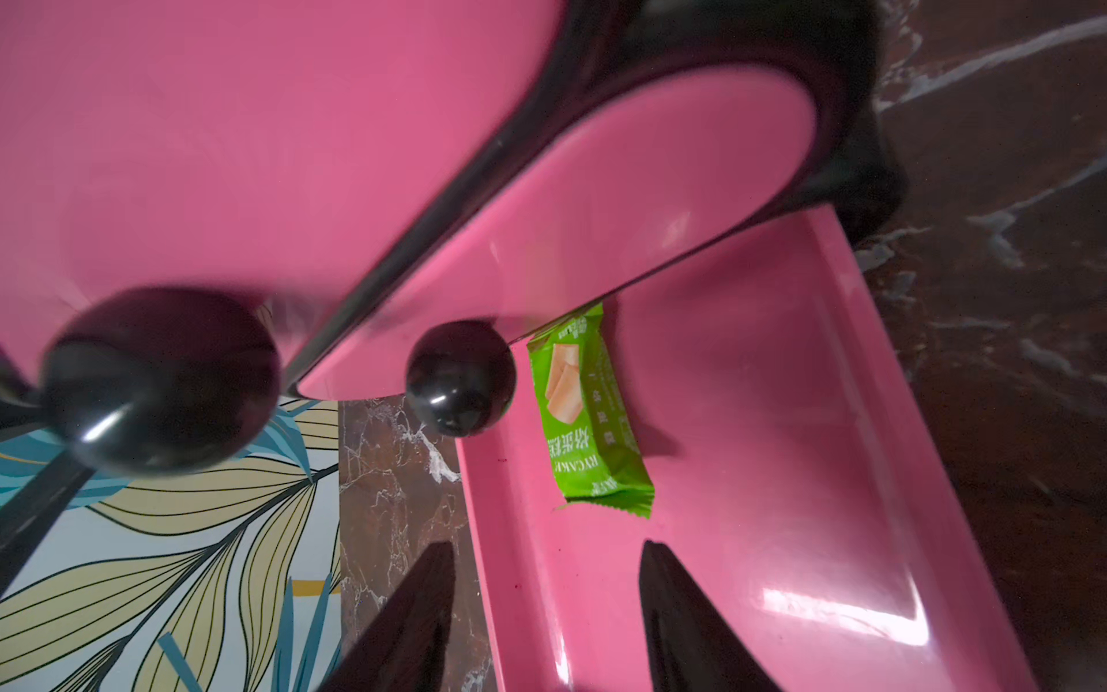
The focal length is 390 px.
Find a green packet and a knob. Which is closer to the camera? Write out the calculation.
Green packet: at (590, 419), depth ≈ 15.1 cm
Knob: at (158, 380), depth ≈ 5.8 cm
Depths: 5.8 < 15.1
Closer: knob
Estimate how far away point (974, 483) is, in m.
0.103
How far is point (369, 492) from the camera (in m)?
0.383
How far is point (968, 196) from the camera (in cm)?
10.6
